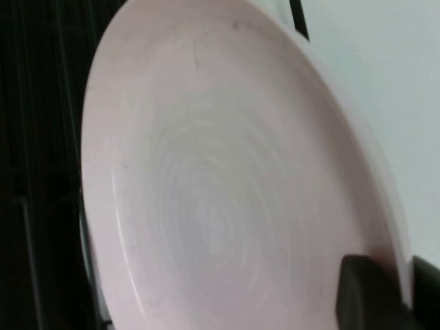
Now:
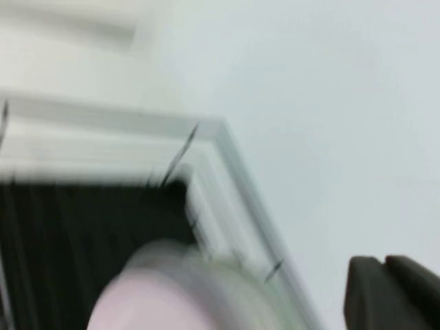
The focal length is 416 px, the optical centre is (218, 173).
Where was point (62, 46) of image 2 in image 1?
out of view
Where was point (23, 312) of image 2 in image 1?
out of view
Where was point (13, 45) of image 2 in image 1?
out of view
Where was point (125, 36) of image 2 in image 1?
out of view
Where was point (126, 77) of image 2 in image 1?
out of view
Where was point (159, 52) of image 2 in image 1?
out of view
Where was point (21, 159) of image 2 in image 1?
out of view
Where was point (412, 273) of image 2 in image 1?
on the gripper
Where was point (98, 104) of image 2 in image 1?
out of view
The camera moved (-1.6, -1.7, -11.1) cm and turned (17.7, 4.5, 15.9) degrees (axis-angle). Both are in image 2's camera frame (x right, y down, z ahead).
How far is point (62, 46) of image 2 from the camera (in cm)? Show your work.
Same point in image 1: out of view, so can't triangulate
Depth ≈ 60.3 cm
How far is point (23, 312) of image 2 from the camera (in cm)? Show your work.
Same point in image 1: out of view, so can't triangulate
Depth ≈ 38.2 cm
